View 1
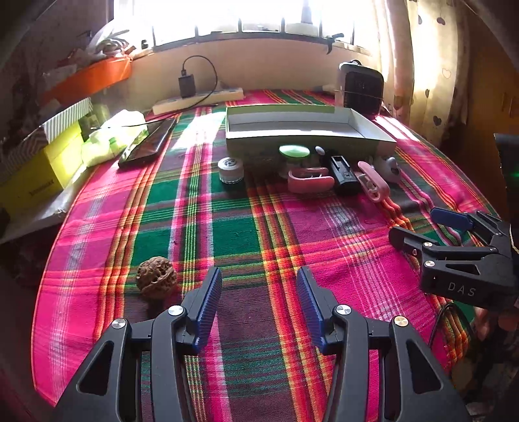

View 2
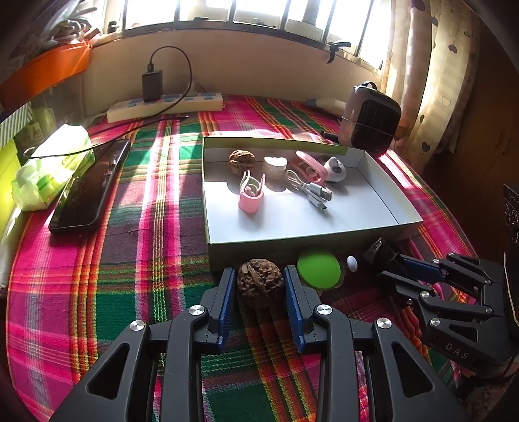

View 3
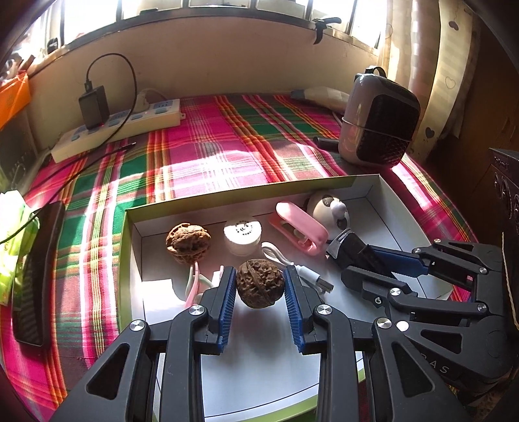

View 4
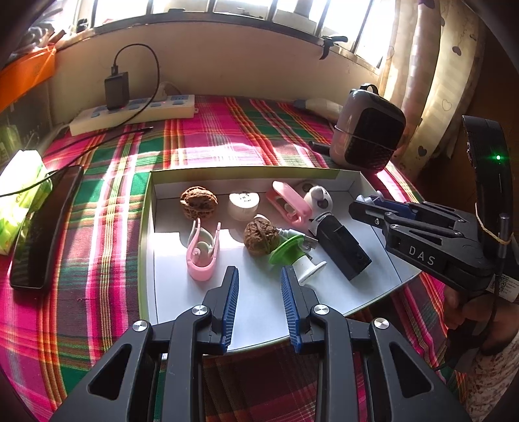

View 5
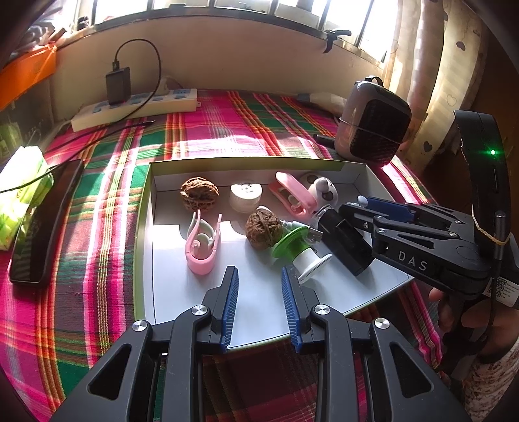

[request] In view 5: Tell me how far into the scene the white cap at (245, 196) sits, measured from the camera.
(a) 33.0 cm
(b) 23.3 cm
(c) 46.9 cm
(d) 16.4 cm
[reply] (d) 16.4 cm
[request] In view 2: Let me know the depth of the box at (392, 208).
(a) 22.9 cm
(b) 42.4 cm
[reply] (a) 22.9 cm
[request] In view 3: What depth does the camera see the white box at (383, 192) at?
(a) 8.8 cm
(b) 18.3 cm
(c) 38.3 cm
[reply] (b) 18.3 cm
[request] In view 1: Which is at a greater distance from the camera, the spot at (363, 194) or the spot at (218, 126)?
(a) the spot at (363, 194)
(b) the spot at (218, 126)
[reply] (b) the spot at (218, 126)
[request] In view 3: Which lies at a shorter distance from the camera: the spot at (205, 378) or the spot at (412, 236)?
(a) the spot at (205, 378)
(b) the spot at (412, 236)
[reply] (a) the spot at (205, 378)
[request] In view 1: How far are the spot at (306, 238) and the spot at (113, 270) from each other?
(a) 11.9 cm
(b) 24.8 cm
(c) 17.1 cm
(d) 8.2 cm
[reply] (c) 17.1 cm
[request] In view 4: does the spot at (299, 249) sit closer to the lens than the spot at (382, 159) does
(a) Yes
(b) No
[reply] (a) Yes
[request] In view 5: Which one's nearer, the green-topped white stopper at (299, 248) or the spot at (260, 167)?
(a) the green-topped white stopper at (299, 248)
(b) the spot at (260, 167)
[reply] (a) the green-topped white stopper at (299, 248)
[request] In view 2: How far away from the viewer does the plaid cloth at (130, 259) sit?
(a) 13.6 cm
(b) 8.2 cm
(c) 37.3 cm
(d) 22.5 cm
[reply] (a) 13.6 cm
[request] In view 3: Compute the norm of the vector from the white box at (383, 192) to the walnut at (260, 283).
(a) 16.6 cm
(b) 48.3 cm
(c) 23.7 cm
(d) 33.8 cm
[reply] (a) 16.6 cm
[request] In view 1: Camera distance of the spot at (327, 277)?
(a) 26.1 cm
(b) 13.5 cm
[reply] (b) 13.5 cm
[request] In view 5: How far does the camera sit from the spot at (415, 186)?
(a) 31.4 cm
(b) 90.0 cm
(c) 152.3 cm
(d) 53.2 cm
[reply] (a) 31.4 cm
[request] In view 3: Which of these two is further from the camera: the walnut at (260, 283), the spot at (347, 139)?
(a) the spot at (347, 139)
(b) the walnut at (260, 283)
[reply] (a) the spot at (347, 139)
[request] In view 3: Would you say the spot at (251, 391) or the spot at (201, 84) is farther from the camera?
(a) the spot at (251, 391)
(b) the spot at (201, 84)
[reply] (b) the spot at (201, 84)
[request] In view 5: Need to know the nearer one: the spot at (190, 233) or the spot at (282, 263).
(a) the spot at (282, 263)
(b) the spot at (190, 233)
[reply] (b) the spot at (190, 233)
